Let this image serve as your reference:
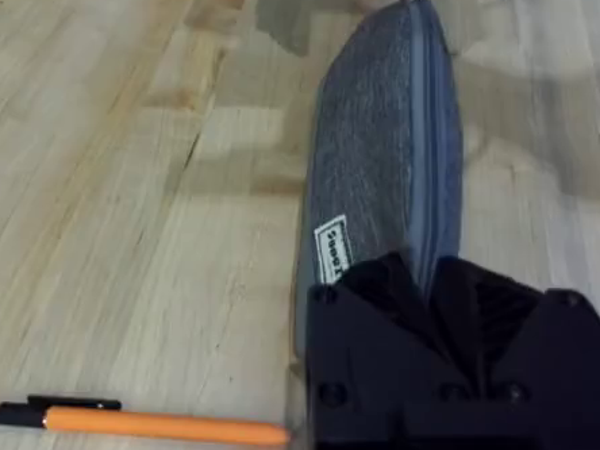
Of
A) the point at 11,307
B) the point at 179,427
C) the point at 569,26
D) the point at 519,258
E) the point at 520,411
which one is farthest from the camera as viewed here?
the point at 569,26

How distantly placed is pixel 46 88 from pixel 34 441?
0.24m

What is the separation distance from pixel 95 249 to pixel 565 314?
0.24 m

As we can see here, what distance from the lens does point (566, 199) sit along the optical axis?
313 millimetres

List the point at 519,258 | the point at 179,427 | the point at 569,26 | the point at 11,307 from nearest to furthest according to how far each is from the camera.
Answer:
the point at 179,427 < the point at 11,307 < the point at 519,258 < the point at 569,26

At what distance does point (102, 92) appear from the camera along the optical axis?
0.35 meters

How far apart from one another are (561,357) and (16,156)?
326mm

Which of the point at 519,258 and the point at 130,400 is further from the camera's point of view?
the point at 519,258

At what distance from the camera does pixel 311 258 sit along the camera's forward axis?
240 mm

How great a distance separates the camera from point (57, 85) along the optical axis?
352mm

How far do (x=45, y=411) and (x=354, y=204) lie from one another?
0.566ft

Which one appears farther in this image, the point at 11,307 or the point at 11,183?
the point at 11,183

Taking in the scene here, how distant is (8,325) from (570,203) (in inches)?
13.18

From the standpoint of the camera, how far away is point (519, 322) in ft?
0.41

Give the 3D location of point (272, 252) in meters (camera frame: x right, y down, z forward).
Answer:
(-0.016, 0.016, 0.286)

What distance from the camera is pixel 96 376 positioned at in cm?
24.5

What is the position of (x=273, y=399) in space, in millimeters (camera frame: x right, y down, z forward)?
(-13, 86, 242)

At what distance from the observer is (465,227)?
29.9 centimetres

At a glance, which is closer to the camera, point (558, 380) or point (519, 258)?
point (558, 380)

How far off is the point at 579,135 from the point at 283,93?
20.9cm

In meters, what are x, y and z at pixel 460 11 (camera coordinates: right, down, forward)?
(0.134, -0.178, 0.413)

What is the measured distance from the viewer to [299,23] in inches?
15.69

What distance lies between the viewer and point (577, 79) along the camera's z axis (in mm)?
374
